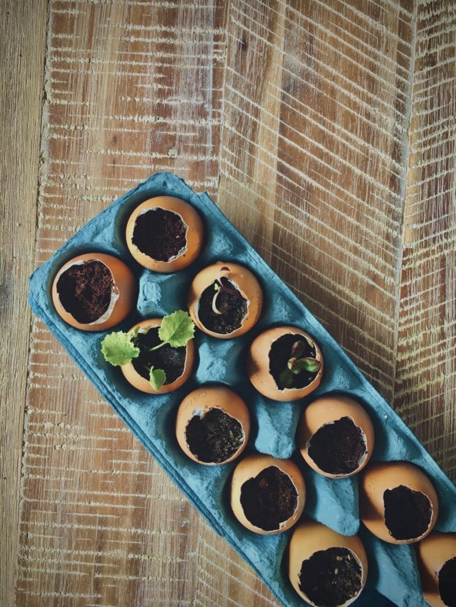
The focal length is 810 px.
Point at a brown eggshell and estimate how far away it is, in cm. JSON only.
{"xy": [391, 481], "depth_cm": 45.0}
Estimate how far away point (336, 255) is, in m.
0.52
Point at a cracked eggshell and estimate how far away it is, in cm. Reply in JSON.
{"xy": [329, 416], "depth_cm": 44.6}
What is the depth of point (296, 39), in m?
0.52
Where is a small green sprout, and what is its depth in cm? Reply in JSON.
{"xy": [167, 334], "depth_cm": 43.0}
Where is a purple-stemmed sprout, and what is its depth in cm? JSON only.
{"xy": [222, 289], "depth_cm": 44.2}
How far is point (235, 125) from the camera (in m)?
0.52
